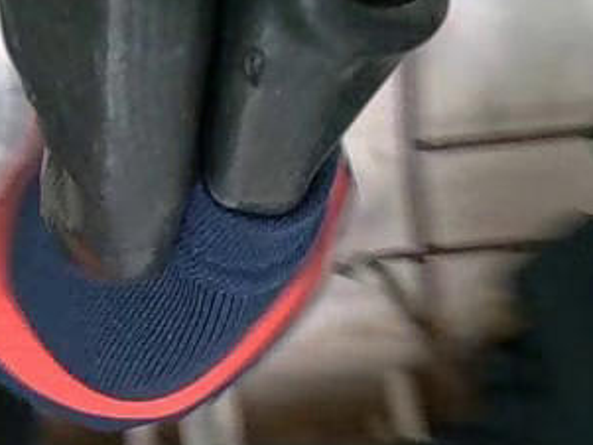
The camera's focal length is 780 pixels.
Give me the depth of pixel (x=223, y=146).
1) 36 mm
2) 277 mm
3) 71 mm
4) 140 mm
3
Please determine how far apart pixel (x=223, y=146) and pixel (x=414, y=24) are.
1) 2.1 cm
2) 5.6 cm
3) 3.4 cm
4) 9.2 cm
1
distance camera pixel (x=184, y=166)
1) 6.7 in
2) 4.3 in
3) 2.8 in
3
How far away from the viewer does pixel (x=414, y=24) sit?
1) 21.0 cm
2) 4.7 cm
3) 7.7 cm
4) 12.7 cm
3
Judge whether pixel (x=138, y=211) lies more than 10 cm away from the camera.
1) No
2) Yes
1
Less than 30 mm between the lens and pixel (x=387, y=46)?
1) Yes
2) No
2
